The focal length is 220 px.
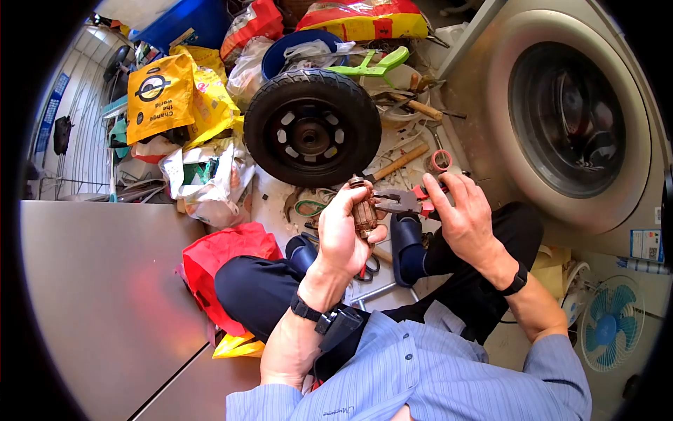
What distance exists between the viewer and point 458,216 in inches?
10.96

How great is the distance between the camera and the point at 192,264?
0.421 m

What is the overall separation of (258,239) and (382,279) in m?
0.462

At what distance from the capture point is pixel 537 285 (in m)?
0.253

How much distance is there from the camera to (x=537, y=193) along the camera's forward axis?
0.387 metres

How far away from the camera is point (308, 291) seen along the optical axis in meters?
0.277

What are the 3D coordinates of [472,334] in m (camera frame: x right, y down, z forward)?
(0.252, 0.243, 0.348)

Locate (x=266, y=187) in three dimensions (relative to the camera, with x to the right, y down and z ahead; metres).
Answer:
(-0.310, -0.111, 0.752)

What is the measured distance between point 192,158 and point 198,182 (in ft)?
0.301

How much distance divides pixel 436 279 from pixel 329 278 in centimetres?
62.7

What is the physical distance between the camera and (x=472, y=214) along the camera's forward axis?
273 millimetres

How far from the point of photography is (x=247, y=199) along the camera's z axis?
689mm

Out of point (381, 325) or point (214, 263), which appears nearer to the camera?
point (381, 325)

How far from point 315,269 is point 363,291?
1.814 ft

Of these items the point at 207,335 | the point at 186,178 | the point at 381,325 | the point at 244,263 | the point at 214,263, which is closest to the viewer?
the point at 244,263

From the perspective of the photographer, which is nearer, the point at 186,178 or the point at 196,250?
the point at 196,250

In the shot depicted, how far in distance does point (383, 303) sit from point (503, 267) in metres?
0.571

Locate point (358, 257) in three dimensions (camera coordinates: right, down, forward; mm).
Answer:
(10, 52, 280)

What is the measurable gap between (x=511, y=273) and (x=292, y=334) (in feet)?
1.163

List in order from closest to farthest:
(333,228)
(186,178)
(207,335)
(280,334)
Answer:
(333,228) → (280,334) → (207,335) → (186,178)

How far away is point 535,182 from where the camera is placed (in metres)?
0.384

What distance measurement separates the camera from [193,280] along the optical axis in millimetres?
425

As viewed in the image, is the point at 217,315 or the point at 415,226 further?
the point at 415,226
